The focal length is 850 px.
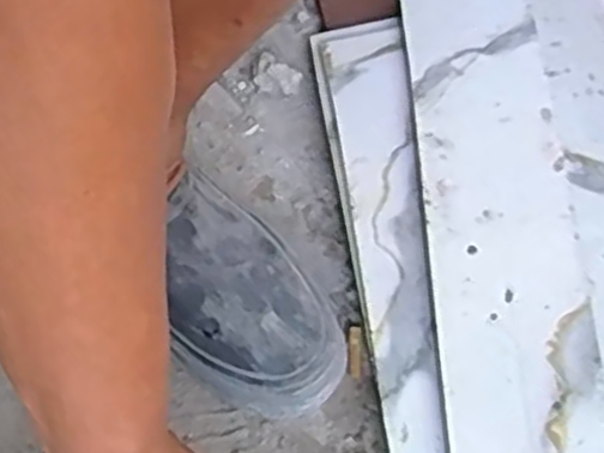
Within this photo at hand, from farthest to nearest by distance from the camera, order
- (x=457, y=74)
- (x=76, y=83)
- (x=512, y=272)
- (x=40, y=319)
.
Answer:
(x=457, y=74) > (x=512, y=272) > (x=40, y=319) > (x=76, y=83)

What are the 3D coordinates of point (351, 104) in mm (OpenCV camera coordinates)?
(35, -87, 620)

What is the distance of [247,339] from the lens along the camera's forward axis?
509mm

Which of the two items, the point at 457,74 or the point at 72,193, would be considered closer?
the point at 72,193

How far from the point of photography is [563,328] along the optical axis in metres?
0.519

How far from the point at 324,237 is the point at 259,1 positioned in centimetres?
25.5

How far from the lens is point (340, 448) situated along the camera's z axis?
1.750 ft

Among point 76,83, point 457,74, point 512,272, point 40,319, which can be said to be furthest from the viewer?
point 457,74

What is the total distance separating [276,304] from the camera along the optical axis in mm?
522

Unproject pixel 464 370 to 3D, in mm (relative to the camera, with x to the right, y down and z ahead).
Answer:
(95, 85, 511)

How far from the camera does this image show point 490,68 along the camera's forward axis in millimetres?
610

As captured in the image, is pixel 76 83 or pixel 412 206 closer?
pixel 76 83

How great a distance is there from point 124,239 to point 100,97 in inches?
1.96

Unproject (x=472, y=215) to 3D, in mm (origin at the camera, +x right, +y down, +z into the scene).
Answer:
(108, -7, 556)

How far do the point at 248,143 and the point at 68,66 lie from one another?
1.310 feet

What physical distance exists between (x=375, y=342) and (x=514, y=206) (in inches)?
4.91

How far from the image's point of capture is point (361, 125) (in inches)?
23.99

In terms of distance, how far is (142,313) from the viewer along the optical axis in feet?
0.949

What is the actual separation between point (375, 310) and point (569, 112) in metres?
0.210

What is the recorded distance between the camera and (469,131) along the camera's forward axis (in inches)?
23.07

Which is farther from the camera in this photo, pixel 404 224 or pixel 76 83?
pixel 404 224

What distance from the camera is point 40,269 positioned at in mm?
269

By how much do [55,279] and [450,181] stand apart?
0.349 m
